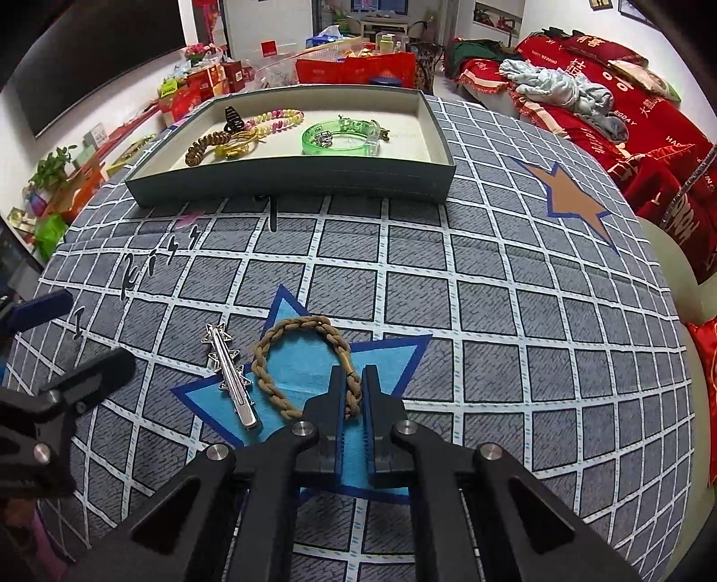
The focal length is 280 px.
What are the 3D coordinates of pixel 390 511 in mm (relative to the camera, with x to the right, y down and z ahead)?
(18, 93, 99)

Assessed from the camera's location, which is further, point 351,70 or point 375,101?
point 351,70

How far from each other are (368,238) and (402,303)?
5.1 cm

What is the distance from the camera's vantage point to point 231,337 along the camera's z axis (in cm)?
13.9

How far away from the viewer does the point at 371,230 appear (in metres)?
0.18

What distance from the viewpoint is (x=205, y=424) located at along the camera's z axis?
117mm

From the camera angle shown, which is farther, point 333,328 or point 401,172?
point 401,172

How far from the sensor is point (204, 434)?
0.375 ft

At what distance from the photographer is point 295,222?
7.20 inches

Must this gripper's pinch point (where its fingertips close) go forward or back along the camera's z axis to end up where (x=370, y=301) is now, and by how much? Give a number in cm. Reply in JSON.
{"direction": "forward", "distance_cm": 2.3}

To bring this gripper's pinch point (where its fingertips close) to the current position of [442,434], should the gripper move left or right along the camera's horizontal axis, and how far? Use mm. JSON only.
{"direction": "right", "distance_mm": 42}

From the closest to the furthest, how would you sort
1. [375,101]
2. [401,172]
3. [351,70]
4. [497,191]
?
[401,172]
[497,191]
[375,101]
[351,70]

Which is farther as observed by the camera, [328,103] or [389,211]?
[328,103]

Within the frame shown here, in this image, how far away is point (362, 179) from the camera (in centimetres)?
18.2

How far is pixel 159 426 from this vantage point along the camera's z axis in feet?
0.37

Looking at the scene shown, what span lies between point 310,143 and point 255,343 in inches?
7.01

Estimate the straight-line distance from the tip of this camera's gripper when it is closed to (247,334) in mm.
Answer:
62

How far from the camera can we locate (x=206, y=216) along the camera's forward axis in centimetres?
19.1

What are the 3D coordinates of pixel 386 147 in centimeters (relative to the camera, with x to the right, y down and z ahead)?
(3.5, -15.3, 23.3)

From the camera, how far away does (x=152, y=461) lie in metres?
0.10

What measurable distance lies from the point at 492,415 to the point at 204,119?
1.454ft

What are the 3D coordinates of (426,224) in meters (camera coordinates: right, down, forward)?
(0.053, -0.058, 0.184)

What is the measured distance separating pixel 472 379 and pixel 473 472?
0.07m

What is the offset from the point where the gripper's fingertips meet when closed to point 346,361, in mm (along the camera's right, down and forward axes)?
(-3, -10, 3)

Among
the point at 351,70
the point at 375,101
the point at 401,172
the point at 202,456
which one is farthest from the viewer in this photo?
the point at 351,70

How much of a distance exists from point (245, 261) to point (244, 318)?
4.1 cm

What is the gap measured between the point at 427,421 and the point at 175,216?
0.24m
